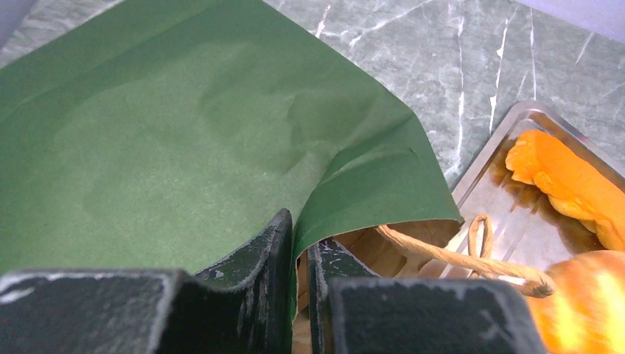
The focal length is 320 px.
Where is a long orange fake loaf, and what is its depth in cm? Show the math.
Pixel: (543, 162)
Opposite edges: (558, 211), (591, 166)
Size in pixels = sqrt((591 - 558)**2 + (211 - 166)**2) = 56 px
Real size ~ 5.6 cm
Distance = focal length * real size / size in pixels = 320 * 5.6 / 56 = 32.0 cm
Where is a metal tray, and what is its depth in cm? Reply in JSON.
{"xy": [541, 236], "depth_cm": 33.5}
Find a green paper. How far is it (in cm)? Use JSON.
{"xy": [191, 121], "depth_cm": 26.5}
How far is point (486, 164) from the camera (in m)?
0.342
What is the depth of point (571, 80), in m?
0.398
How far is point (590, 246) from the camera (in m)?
0.340
